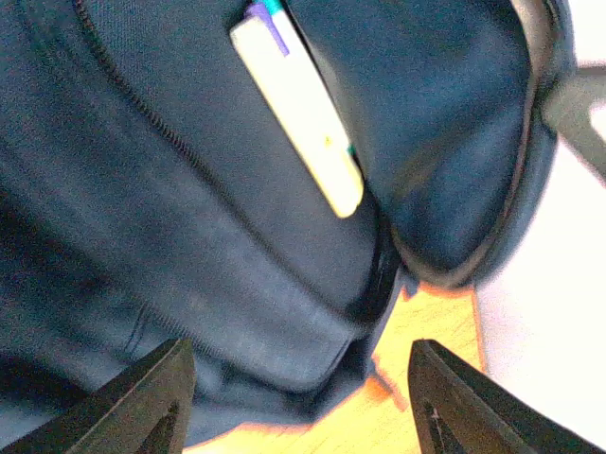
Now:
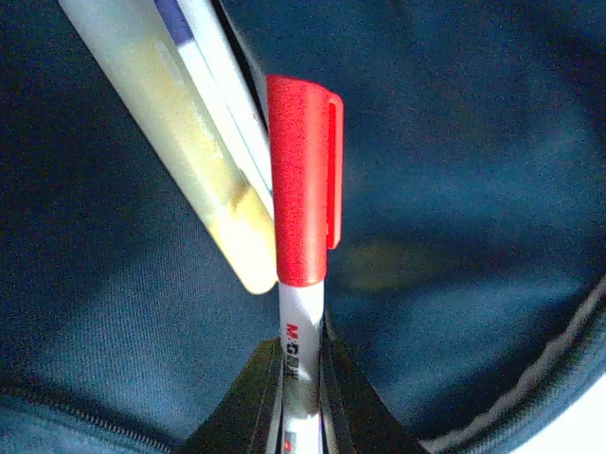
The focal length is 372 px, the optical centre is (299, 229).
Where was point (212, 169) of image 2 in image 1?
[311, 129]
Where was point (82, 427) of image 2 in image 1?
[269, 259]
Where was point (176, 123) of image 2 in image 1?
[289, 102]
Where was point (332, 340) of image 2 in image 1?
on the gripper
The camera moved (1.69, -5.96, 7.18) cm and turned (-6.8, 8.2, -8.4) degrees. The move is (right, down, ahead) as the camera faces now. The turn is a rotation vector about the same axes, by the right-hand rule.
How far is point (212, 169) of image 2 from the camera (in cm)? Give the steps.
In image 1: (311, 129)
Lens distortion: small
Corrected for the turn = (311, 129) rotated by (6.8, -8.2, 8.4) degrees = (276, 79)
Shift in y = 79 - 169 = -90 px
Pixels from centre = 79 - 229 = -150 px
Depth = (focal length * move down - pixels from centre * move ahead) / shift = (372 * (-5.96) - (-150) * 7.18) / (-90) = (-2217.12 - (-1077)) / (-90) = -1140.12 / (-90) = 12.7 cm
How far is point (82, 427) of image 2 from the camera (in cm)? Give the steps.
In image 1: (269, 259)
Lens distortion: small
Corrected for the turn = (269, 259) rotated by (6.8, -8.2, 8.4) degrees = (214, 206)
Shift in y = 206 - 427 = -221 px
Pixels from centre = 206 - 229 = -23 px
Depth = (focal length * move down - pixels from centre * move ahead) / shift = (372 * (-5.96) - (-23) * 7.18) / (-221) = (-2217.12 - (-165.14)) / (-221) = -2051.98 / (-221) = 9.3 cm
